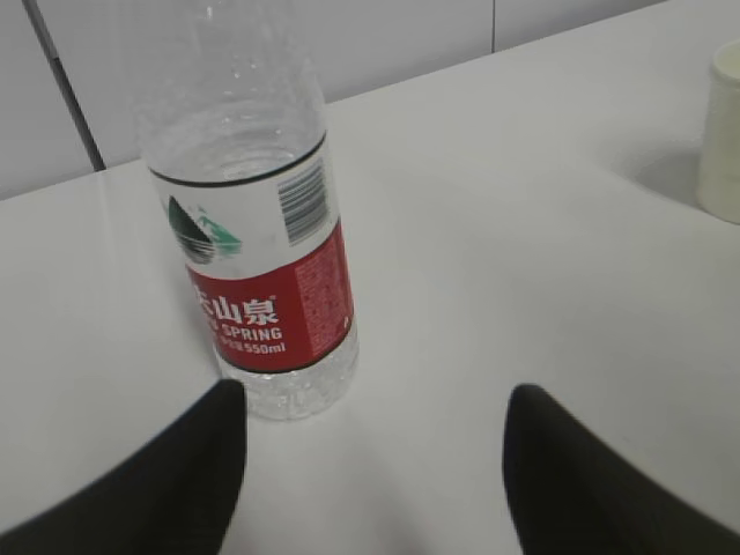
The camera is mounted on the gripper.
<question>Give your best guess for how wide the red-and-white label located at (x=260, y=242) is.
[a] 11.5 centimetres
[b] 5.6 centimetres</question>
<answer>[b]</answer>
